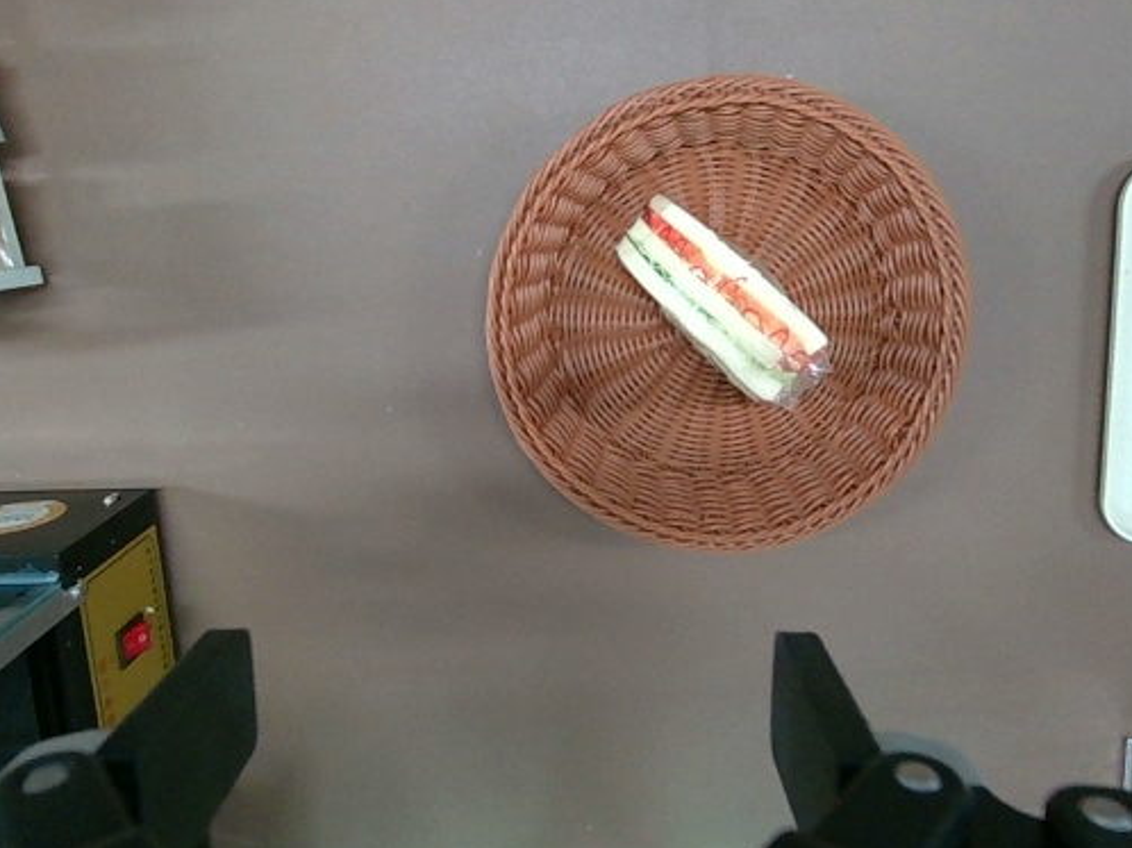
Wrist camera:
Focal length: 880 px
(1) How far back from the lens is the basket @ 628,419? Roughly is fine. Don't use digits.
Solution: fifty-nine centimetres
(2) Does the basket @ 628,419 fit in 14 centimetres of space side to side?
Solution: nope
